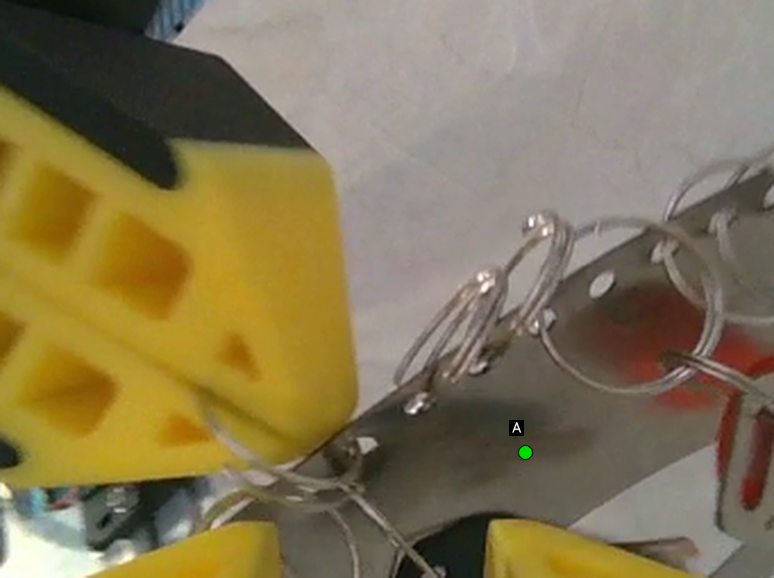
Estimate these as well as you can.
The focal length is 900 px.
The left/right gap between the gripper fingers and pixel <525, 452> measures 0.8 in right.
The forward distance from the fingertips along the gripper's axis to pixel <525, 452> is 0.9 in.
